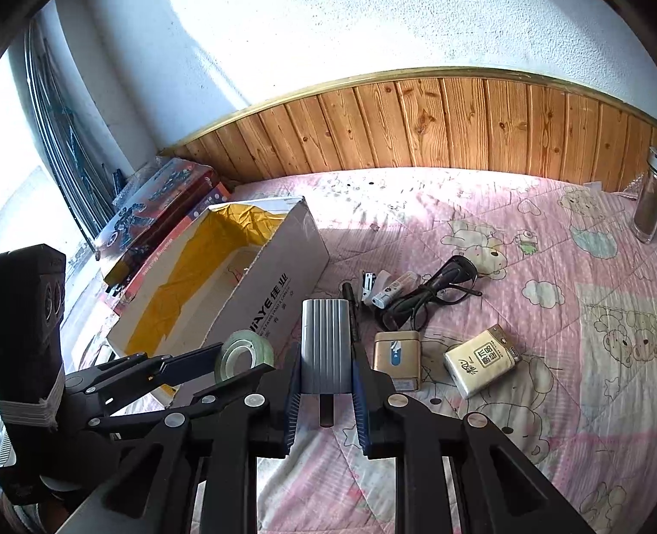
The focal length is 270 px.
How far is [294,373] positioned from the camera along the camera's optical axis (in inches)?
3.63

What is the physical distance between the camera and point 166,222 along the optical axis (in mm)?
607

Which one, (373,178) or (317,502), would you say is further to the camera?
(373,178)

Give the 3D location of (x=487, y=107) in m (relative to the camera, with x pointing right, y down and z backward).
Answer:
(0.317, -0.324, -0.387)

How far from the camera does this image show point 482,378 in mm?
212

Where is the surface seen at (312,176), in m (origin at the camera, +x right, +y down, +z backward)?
(-0.042, -0.242, -0.677)

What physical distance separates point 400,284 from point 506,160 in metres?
0.415

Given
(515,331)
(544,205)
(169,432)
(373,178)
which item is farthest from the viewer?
(373,178)

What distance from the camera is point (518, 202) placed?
0.397 metres

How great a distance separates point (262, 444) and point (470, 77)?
23.21 inches

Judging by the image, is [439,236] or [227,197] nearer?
[439,236]

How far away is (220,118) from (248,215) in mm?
468

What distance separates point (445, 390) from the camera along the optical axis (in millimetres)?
235

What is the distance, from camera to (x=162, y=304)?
375 mm

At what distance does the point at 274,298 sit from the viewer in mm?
310

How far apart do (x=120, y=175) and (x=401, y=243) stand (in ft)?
3.558

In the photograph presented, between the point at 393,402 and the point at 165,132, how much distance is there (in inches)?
42.61

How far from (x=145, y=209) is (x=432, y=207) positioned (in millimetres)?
762

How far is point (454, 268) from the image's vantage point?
1.025 ft

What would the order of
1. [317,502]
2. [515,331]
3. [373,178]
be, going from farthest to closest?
[373,178], [515,331], [317,502]

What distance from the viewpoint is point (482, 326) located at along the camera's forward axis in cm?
27.2

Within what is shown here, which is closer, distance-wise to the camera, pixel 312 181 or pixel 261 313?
pixel 261 313

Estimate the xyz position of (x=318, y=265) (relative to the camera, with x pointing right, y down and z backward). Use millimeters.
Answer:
(-15, -2, -396)
